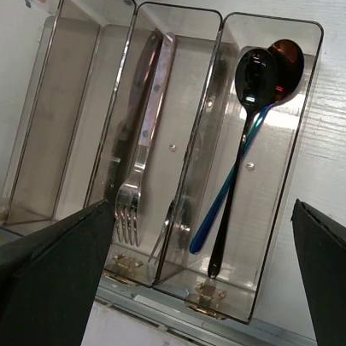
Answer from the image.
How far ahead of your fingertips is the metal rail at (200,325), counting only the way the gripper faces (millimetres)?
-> 5 mm
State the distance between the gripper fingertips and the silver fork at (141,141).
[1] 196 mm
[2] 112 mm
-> 1
